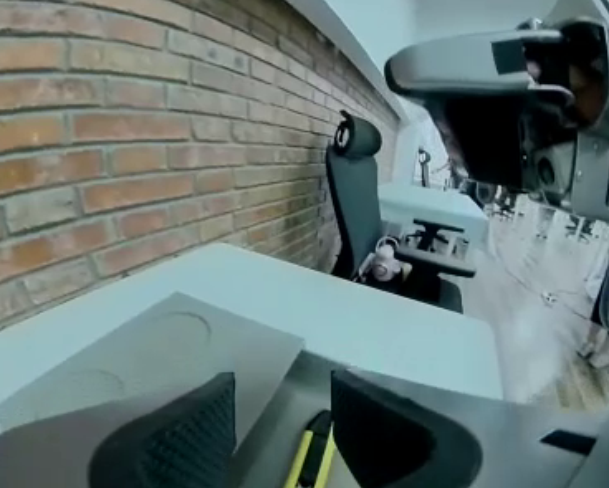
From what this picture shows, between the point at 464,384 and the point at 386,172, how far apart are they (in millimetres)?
2278

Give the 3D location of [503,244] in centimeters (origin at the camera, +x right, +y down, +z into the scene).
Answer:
(292.6, -2.3, 319.4)

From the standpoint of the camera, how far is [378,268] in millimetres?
1096

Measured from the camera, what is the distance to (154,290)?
0.371 metres

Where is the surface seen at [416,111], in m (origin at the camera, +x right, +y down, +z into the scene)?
(1.136, -1.328, 2.279)

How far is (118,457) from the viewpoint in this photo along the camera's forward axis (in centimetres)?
3.5

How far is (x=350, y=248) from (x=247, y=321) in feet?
2.235

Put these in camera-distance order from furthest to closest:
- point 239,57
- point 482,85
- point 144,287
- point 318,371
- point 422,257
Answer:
1. point 422,257
2. point 239,57
3. point 144,287
4. point 318,371
5. point 482,85

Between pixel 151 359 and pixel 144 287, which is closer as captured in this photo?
pixel 151 359

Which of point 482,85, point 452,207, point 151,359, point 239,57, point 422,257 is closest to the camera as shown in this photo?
point 482,85

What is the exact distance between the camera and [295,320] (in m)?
0.337

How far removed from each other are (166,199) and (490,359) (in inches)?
23.35

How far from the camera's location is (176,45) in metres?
0.366

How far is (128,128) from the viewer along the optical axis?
33.9cm

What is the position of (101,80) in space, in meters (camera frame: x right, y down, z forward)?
(-0.306, -0.261, 0.276)

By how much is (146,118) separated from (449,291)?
4.222 ft

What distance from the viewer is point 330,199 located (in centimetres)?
118.8

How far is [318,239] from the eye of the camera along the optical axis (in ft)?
3.803

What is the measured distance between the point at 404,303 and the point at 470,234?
1125mm

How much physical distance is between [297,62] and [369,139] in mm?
412

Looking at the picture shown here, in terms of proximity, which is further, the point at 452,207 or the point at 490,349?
the point at 452,207

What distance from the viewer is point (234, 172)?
594 millimetres

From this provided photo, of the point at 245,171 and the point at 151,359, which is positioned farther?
the point at 245,171
